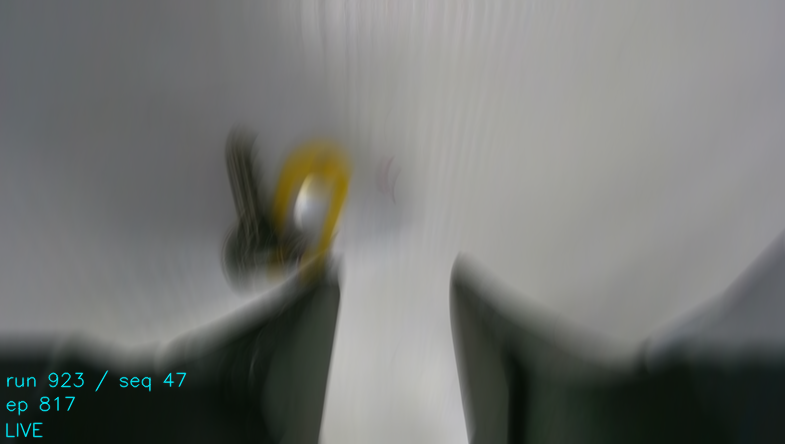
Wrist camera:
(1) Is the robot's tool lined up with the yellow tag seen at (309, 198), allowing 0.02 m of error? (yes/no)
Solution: No
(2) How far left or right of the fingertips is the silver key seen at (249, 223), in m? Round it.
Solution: Left 0.05 m
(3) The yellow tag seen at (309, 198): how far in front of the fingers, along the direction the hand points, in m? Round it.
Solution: 0.01 m
